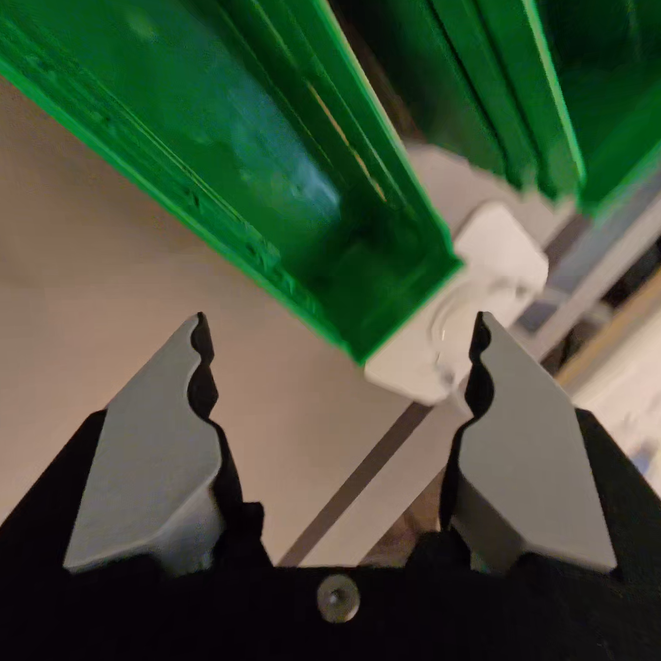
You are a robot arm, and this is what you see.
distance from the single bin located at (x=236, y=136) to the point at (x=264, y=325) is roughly 0.148m
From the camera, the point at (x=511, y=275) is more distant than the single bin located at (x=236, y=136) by 0.171m.
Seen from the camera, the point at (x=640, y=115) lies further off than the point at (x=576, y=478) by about 0.130m.
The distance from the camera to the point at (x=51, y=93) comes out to 0.138m.
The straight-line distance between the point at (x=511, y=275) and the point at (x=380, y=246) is 0.209m.
